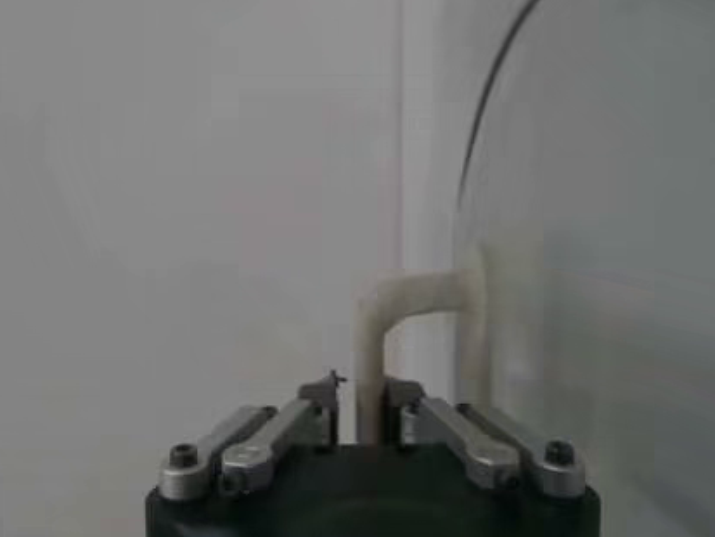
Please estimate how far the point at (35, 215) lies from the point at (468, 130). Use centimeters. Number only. 37.0
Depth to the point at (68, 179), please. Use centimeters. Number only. 48.0
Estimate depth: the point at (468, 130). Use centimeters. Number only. 35.4
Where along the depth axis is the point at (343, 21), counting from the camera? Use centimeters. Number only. 52.2
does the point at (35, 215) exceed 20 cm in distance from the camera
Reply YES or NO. YES
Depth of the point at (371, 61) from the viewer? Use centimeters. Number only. 52.6
